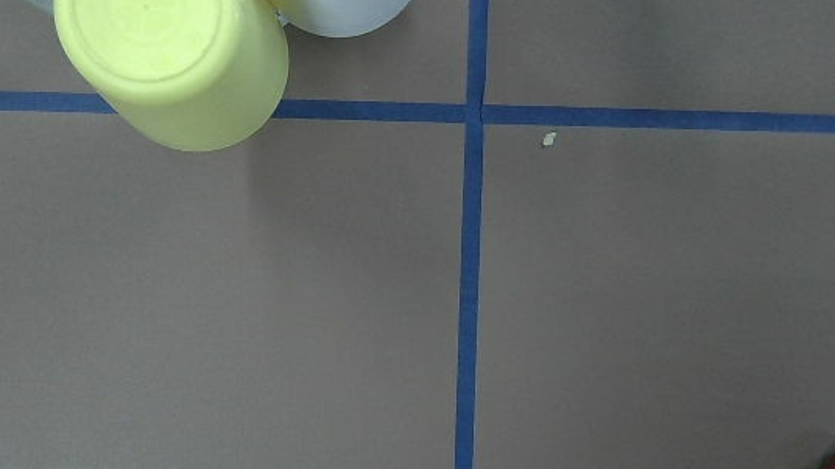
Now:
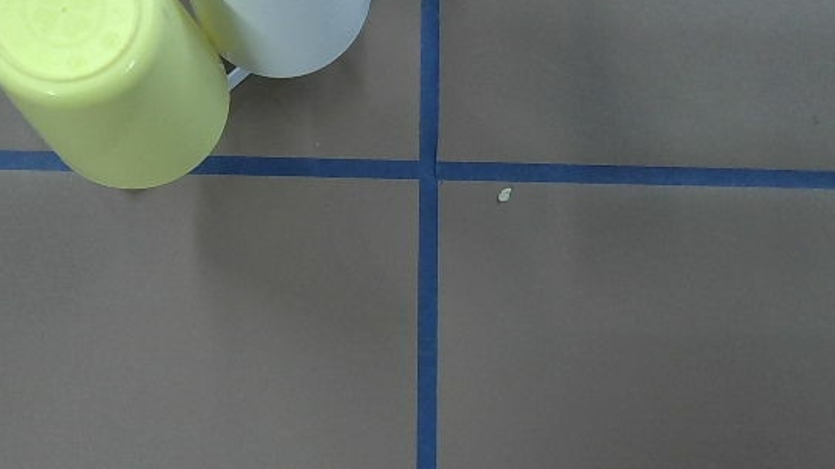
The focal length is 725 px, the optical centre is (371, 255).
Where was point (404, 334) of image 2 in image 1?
[447, 273]
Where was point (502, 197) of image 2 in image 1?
[546, 141]
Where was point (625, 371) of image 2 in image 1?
[654, 309]
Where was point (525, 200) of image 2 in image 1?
[569, 144]
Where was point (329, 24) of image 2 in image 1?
out of view
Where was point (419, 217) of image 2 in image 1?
[464, 161]
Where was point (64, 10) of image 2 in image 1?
[146, 7]
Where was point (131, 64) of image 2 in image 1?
[213, 62]
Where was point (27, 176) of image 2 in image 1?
[83, 119]
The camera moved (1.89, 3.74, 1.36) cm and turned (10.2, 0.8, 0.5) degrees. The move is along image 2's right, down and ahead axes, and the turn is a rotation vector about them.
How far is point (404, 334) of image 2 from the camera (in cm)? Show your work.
In image 1: (447, 273)
Lens distortion: small
Without the rotation = (447, 273) rotated by (-10.2, -0.8, -0.5) degrees = (439, 403)
Disparity in y = 403 - 334 = 69 px
Pixels from centre = 403 - 255 = 148 px
Depth = (focal length * move down - pixels from centre * move ahead) / disparity = (725 * 3.74 - 148 * 1.36) / 69 = (2711.5 - 201.28) / 69 = 2510.22 / 69 = 36.4 cm
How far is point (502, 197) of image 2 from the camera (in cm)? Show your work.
In image 1: (546, 141)
Lens distortion: small
Without the rotation = (546, 141) rotated by (-10.2, -0.8, -0.5) degrees = (533, 270)
Disparity in y = 270 - 197 = 73 px
Pixels from centre = 270 - 255 = 15 px
Depth = (focal length * move down - pixels from centre * move ahead) / disparity = (725 * 3.74 - 15 * 1.36) / 73 = (2711.5 - 20.4) / 73 = 2691.1 / 73 = 36.9 cm
